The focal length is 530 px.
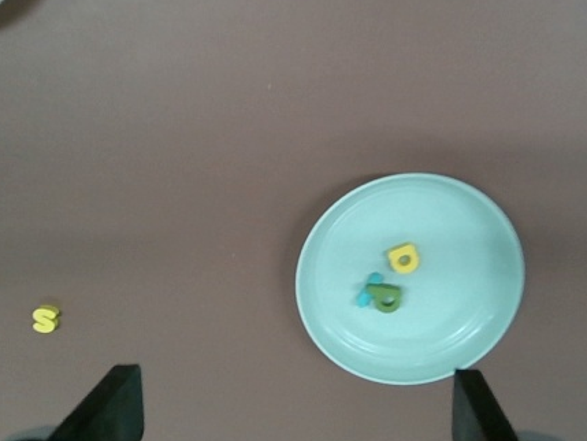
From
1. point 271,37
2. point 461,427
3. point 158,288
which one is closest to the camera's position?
point 461,427

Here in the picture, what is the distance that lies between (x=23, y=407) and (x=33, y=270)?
14.6 centimetres

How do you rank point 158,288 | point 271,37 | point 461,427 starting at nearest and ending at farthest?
point 461,427 < point 271,37 < point 158,288

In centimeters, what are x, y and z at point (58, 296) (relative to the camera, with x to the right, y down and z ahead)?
(-21.6, 6.9, 51.0)

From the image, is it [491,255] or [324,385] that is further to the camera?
[324,385]

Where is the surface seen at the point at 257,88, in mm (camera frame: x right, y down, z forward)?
(-29, -110, 440)

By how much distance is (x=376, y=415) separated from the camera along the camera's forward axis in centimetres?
52.9

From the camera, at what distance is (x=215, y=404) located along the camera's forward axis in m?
0.535

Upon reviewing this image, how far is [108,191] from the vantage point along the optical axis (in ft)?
1.561

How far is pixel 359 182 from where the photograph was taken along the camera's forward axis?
459 mm

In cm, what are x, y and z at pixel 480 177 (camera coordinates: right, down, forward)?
(16.4, -3.8, 45.0)

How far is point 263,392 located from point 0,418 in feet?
0.853

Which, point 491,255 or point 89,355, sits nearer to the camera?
point 491,255

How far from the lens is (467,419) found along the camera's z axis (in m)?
0.130

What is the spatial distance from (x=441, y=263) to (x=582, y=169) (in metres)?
0.149

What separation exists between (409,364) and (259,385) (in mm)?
146

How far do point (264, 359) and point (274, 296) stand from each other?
0.066 metres

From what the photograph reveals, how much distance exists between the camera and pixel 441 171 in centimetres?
45.1

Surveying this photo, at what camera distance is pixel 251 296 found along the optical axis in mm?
498

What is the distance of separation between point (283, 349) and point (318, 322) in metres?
0.054

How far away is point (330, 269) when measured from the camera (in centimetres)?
47.8

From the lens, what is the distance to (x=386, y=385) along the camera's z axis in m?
0.518

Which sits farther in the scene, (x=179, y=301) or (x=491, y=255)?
(x=179, y=301)
